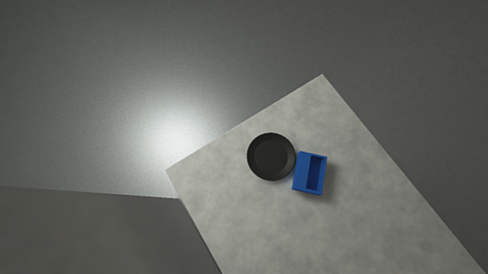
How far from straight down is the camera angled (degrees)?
15°
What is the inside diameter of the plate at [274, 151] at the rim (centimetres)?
16.4 cm
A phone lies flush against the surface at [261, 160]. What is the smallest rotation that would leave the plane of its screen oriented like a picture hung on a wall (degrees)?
90°
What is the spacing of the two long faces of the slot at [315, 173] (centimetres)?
4.6 cm
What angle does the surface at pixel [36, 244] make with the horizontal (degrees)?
90°
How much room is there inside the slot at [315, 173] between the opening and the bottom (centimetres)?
3.6 cm
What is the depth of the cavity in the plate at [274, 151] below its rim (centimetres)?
1.0 cm
